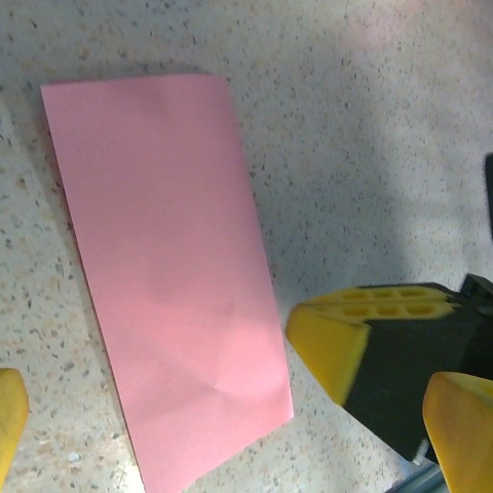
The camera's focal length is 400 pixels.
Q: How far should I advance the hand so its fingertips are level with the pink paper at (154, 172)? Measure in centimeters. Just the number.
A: 12.2
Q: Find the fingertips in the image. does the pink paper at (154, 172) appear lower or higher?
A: higher
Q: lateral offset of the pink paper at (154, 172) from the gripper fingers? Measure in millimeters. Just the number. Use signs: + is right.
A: -34
